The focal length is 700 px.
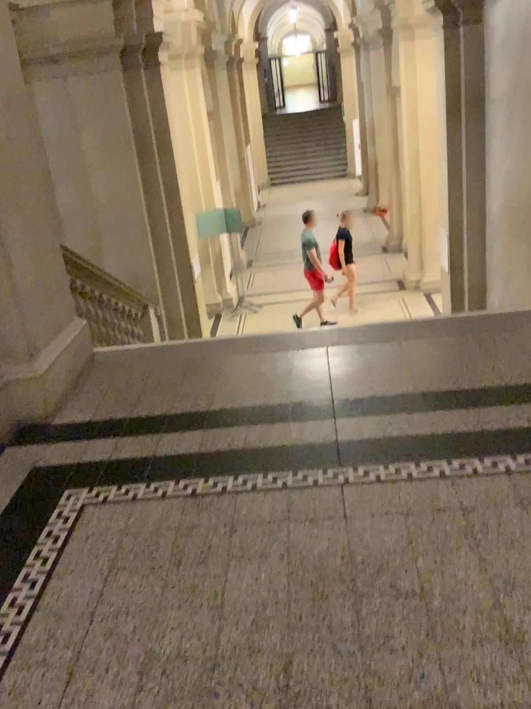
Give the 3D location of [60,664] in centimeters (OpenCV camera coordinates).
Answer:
(-58, 87, 201)

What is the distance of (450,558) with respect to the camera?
2.25 m

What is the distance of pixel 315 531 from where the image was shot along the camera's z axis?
2.45 m

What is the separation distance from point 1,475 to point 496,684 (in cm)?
215

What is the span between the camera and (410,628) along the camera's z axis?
200 cm

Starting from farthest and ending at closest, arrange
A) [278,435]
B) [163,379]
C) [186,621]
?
[163,379] → [278,435] → [186,621]

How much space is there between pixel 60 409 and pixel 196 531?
56.2 inches

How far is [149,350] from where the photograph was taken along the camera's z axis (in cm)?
429

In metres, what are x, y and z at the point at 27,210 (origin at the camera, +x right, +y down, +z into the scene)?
(-1.19, -0.71, 3.46)

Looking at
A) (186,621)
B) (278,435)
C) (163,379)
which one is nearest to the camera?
(186,621)

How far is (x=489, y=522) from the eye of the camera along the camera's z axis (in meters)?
2.39

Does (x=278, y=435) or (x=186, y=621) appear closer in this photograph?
(x=186, y=621)

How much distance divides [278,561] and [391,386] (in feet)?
4.51

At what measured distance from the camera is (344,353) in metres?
3.89

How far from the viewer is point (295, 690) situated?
6.08 feet

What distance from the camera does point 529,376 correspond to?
3358mm

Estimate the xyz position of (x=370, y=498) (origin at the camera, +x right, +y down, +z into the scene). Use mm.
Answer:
(383, 522, 2584)

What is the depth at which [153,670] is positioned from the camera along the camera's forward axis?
6.43 feet

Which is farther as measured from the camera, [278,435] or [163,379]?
[163,379]

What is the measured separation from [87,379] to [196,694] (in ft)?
7.67

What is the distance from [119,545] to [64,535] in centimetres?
25

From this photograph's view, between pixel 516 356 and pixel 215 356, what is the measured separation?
163cm
